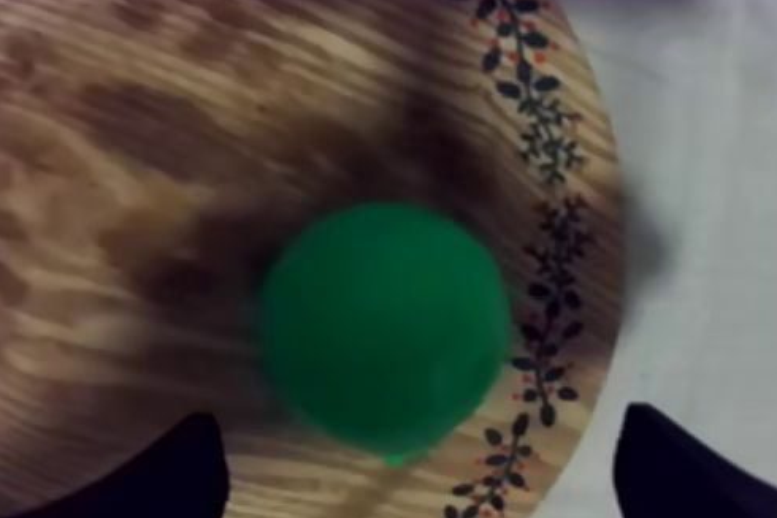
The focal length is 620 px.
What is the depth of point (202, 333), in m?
0.180
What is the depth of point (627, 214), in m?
0.197
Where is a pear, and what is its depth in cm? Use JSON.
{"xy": [386, 327], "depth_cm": 13.6}
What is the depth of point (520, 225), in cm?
18.4
